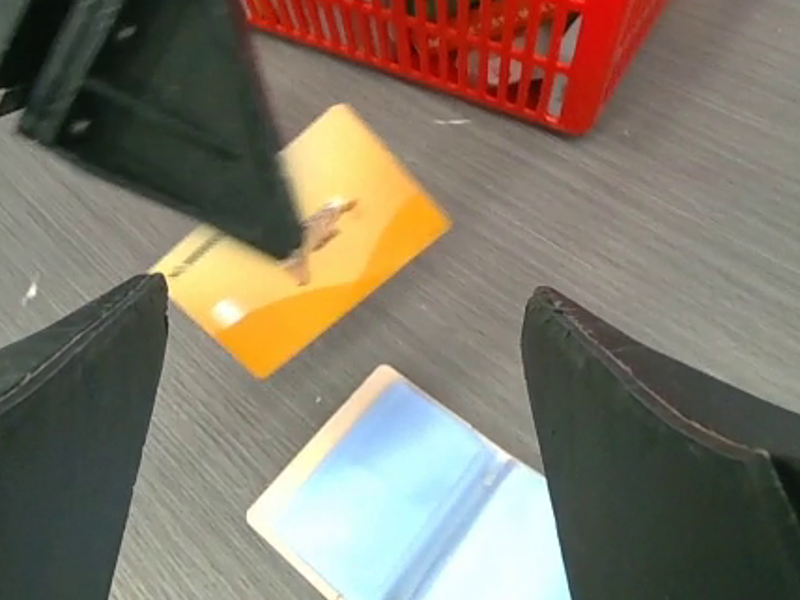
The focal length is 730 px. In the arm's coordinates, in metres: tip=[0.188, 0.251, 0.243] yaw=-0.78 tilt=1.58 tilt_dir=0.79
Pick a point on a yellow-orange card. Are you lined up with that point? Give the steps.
Yellow-orange card: pixel (371, 215)
Going straight down, the gripper lands at: (414, 577)
Gap right in the picture ≈ 0.000 m
Gap up in the picture ≈ 0.062 m
Picture right, in the arm's axes = (cos(yaw), sin(yaw)) = (cos(-0.78), sin(-0.78)) = (0.711, -0.703)
Picture up, in the arm's axes = (-sin(yaw), cos(yaw)) = (0.703, 0.711)
Move = gap right × picture right + gap up × picture up = 0.000 × (0.711, -0.703) + 0.062 × (0.703, 0.711) = (0.044, 0.044) m
Goal = tip + move = (0.188, 0.251) + (0.044, 0.044) = (0.232, 0.295) m
Length of the move = √(0.044² + 0.044²) = 0.062 m
Lined up (within 0.02 m)? 0.062 ≥ 0.02, so no
